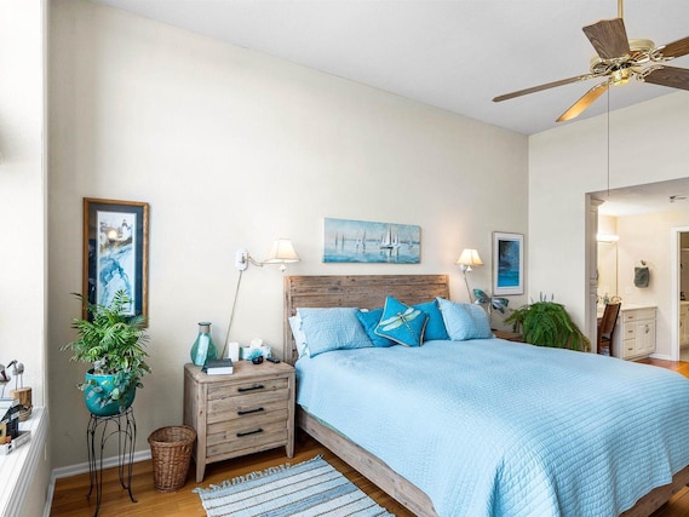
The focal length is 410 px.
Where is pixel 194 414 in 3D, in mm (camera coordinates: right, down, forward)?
(-967, 1005, 2602)

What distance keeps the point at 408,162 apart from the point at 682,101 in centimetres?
262

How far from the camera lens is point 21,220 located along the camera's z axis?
1.93 meters

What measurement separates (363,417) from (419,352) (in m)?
0.86

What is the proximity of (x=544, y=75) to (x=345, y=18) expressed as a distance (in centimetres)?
193

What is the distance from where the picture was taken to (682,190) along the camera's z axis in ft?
15.6

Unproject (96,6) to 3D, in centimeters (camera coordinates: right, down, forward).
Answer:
(-163, -165, 262)

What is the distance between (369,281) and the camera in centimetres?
380

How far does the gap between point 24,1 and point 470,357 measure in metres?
3.26

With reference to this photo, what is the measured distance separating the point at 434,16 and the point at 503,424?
256 centimetres

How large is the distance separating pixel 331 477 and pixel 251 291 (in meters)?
1.43

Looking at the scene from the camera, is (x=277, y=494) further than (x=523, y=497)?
Yes

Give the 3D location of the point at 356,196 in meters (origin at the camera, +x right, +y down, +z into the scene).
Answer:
(0.11, -0.57, 3.80)

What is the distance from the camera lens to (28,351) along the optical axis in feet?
6.41

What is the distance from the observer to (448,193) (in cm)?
452

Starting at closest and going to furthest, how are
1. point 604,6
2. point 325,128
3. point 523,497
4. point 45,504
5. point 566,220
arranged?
1. point 523,497
2. point 45,504
3. point 604,6
4. point 325,128
5. point 566,220

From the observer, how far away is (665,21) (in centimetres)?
285

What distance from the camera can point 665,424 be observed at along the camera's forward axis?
7.00 feet

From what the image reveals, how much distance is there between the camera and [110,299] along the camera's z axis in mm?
2616

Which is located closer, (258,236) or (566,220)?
(258,236)

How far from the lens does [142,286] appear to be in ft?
8.94

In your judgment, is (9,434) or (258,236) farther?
(258,236)

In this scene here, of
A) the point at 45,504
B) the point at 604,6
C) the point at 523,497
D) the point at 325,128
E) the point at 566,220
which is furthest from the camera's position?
the point at 566,220
